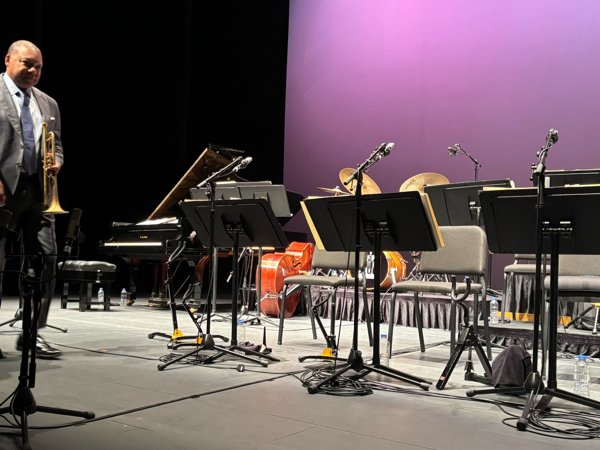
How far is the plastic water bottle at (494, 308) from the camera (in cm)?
641.2
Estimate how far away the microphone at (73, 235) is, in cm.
226.2
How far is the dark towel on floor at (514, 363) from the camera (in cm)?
306.4
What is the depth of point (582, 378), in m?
3.123
